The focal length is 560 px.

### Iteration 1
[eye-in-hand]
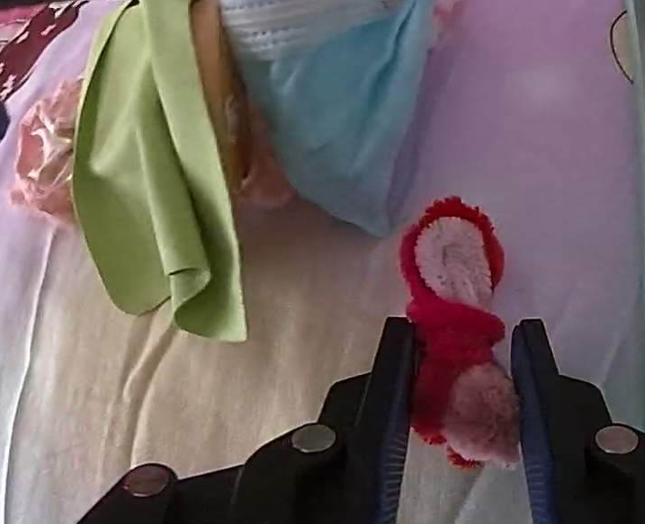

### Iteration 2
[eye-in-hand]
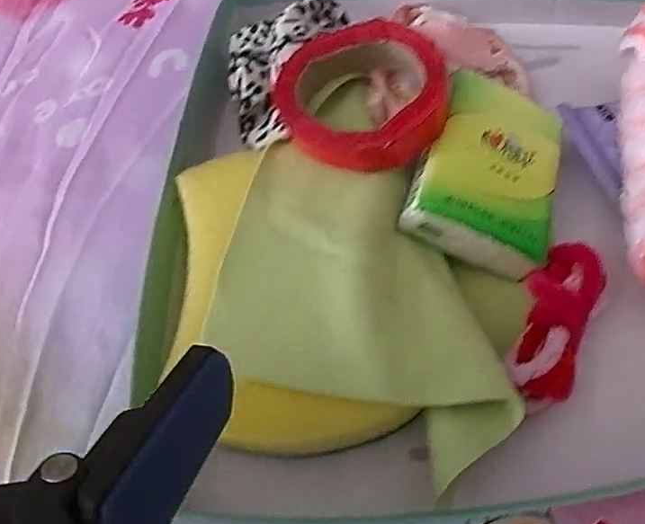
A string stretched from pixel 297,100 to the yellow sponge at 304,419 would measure 9.9 centimeters.
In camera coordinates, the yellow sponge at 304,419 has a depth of 14.4 centimeters.
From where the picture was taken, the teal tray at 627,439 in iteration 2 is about 15.0 centimeters away.
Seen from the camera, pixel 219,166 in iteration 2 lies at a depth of 18.4 centimeters.
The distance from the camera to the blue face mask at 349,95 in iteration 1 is 13.3 centimeters.
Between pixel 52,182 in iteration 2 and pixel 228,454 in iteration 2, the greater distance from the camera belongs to pixel 52,182 in iteration 2.
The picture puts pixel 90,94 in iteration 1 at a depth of 17.8 centimeters.
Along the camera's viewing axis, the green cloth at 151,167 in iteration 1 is 13.3 centimeters out.
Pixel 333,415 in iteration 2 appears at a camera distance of 14.4 centimeters.
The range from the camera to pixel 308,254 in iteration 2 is 16.3 centimeters.
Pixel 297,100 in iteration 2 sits 17.6 centimeters from the camera.
